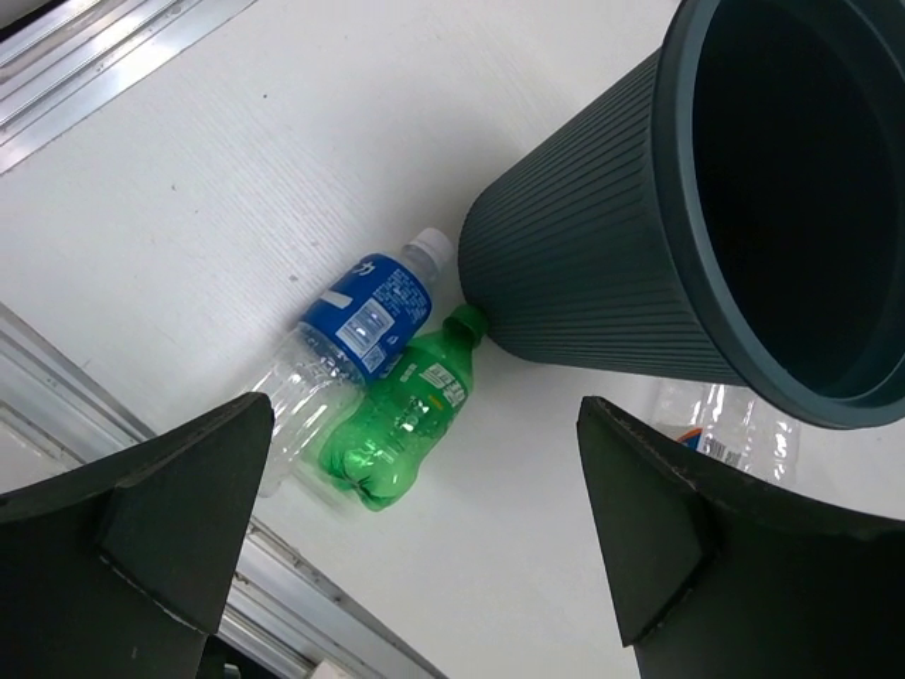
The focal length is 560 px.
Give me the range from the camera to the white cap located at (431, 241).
Approx. 387mm.
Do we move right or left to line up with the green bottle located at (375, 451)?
Left.
